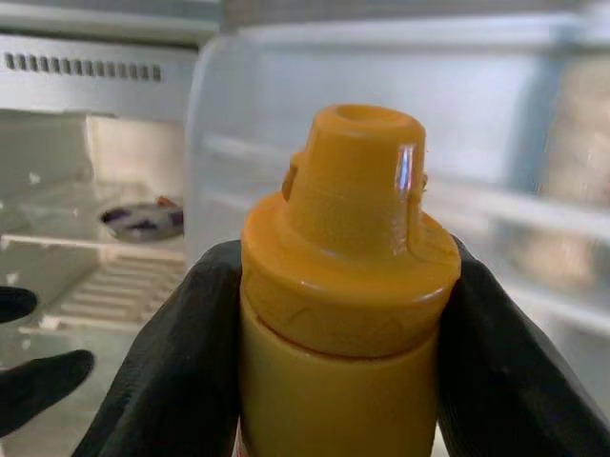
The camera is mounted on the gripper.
Give me the range from the camera to the spot at 424,435. Answer in inches.
~2.7 inches

If you measured straight from the spot at 403,255 to the yellow squeeze bottle seen at 343,314 with a ruler, what would you get? Answer in inches.
~0.6 inches

In the actual world, the spot at 424,435 is how far from the spot at 394,164? Answer in inches.
~2.0 inches

Distance of the spot at 275,429 relative to the spot at 161,319? Answer in inches.
~1.1 inches

camera to the yellow squeeze bottle seen at 343,314 distance pls
Answer in inches.
~2.2 inches

camera to the spot at 407,291 distance pls
Answer in inches.
~2.3 inches

Check whether the distance from the camera to the spot at 100,297 exceeds 60 inches. Reply YES or NO.
NO

